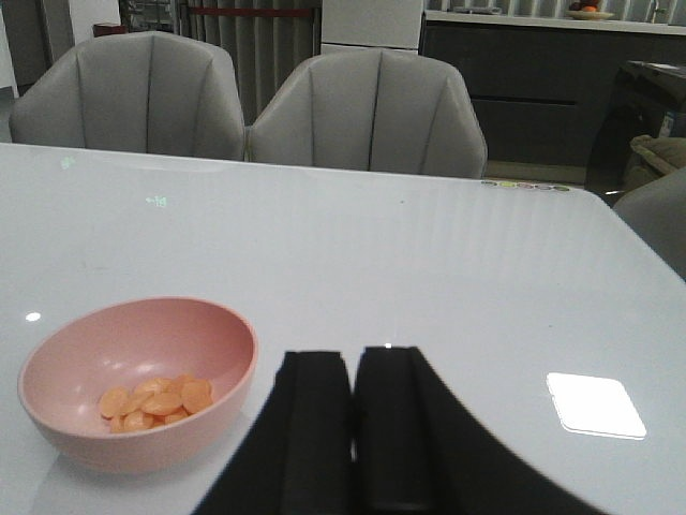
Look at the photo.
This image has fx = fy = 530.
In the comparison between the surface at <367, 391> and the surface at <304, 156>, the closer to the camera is the surface at <367, 391>.
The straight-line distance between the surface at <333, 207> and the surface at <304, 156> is 17 inches.
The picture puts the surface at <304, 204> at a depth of 29 inches.
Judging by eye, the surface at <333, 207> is 28 inches from the camera.
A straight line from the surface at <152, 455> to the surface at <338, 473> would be 9 inches long.
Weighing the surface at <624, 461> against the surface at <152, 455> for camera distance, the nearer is the surface at <152, 455>.
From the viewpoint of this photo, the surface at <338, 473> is 3 inches away.
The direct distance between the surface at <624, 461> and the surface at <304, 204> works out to 19 inches.
